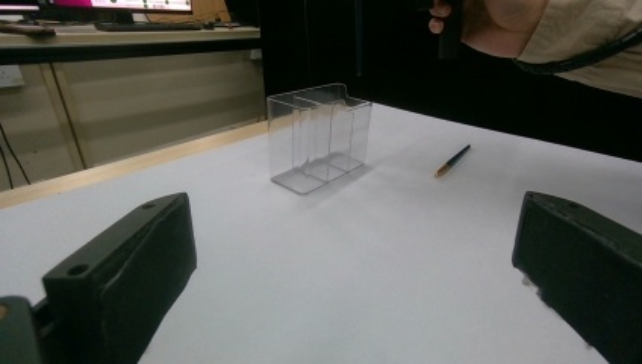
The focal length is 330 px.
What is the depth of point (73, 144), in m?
1.276
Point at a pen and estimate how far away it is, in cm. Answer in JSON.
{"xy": [444, 169], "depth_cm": 43.3}
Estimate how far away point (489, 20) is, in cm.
35.1
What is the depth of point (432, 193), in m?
0.386
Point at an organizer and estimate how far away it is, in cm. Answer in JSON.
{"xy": [317, 119], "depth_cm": 33.5}
